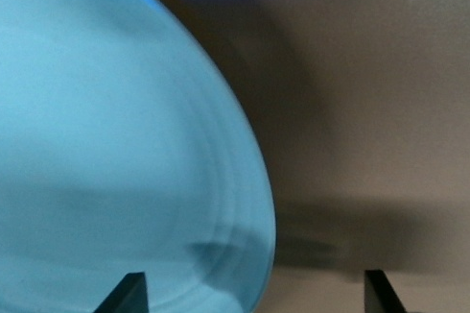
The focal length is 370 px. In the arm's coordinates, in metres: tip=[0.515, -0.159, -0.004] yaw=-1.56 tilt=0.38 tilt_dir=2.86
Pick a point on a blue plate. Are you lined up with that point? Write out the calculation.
Blue plate: pixel (98, 150)
Spot straight below the gripper: (257, 275)
Error right in the image ≈ -0.059 m
Error up in the image ≈ 0.061 m
Image right, in the arm's axes = (cos(yaw), sin(yaw)) = (cos(-1.56), sin(-1.56)) = (0.011, -1.000)
Image up, in the arm's axes = (-sin(yaw), cos(yaw)) = (1.000, 0.011)
Move = error right · image right + error up · image up = -0.059 · (0.011, -1.000) + 0.061 · (1.000, 0.011) = (0.060, 0.060) m
Goal = tip + move = (0.515, -0.159) + (0.060, 0.060) = (0.575, -0.099) m
Length of the move = √(0.060² + 0.060²) = 0.085 m
Lined up (within 0.02 m)? 0.085 ≥ 0.02, so no
